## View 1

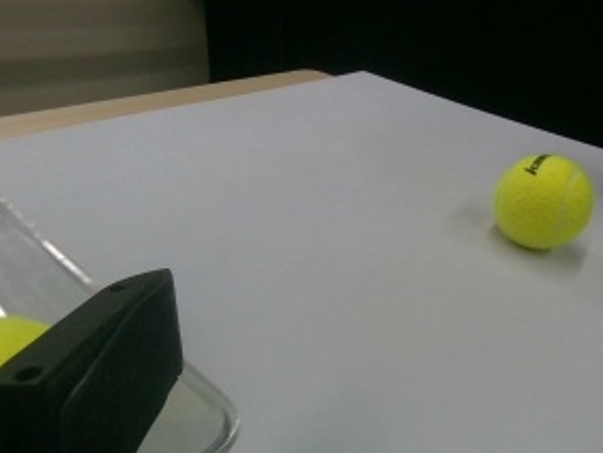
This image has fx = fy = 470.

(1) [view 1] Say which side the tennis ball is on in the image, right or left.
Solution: right
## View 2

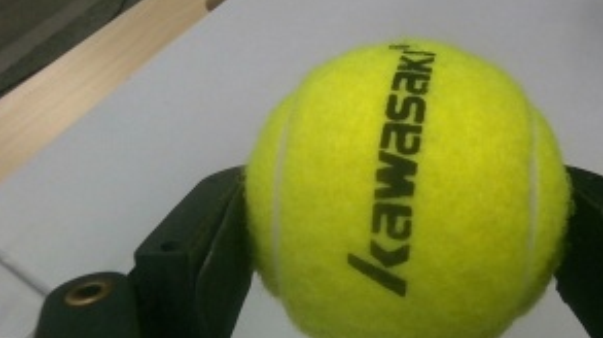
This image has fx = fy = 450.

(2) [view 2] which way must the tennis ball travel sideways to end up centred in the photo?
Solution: left
